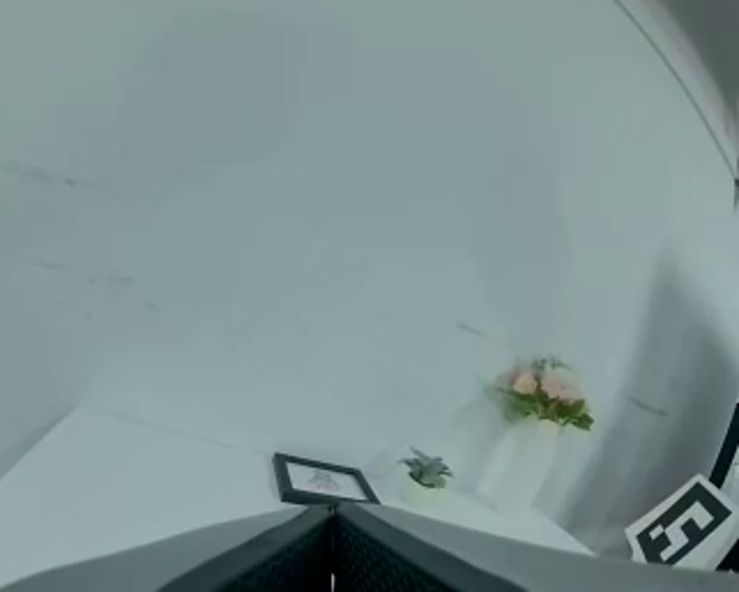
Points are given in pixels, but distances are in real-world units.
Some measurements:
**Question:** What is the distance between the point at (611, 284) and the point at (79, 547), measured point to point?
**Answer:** 1.053 m.

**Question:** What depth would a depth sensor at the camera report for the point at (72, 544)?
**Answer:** 0.192 m.

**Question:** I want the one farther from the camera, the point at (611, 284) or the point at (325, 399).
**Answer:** The point at (611, 284).

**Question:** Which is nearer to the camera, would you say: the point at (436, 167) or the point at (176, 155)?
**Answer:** The point at (176, 155).

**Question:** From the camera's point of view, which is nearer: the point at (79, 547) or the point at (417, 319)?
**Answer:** The point at (79, 547).

